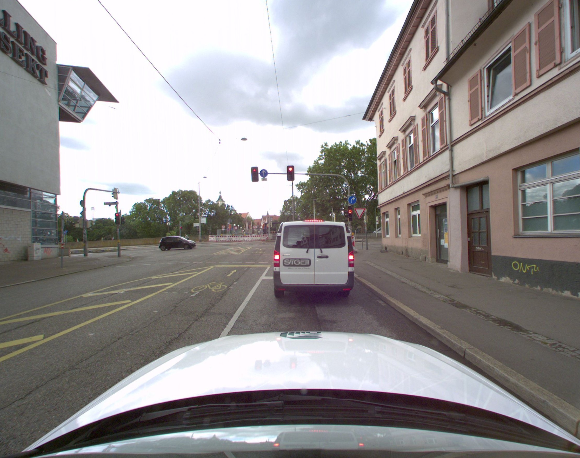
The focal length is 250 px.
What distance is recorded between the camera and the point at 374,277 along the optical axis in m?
8.02

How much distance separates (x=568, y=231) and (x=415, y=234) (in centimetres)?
781

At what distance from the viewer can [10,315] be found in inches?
205

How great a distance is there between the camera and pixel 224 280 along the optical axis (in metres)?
8.56

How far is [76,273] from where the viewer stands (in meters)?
12.0

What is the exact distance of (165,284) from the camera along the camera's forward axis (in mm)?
7877

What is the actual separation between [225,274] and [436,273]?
25.4ft

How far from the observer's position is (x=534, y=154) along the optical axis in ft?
19.9

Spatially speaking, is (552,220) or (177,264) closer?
(552,220)

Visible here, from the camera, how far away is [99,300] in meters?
6.24

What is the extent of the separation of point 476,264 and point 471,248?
1.94ft

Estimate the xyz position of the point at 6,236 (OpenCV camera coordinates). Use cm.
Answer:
(-1694, 46, 1556)

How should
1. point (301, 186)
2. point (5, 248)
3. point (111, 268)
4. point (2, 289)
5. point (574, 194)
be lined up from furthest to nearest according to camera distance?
point (301, 186) > point (5, 248) > point (111, 268) > point (2, 289) > point (574, 194)

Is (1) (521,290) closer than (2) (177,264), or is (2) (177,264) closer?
(1) (521,290)

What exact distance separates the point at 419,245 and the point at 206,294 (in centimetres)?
1045

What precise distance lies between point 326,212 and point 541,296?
4426cm

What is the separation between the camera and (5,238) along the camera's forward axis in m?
15.5

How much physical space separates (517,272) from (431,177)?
5533mm

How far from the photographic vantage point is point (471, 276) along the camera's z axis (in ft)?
25.8

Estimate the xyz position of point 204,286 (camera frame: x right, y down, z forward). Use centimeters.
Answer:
(-255, 170, 751)

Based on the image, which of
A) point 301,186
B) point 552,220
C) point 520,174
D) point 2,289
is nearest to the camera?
point 552,220

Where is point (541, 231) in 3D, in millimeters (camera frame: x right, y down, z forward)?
(6250, 56, 6070)

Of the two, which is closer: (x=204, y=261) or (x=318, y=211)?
(x=204, y=261)
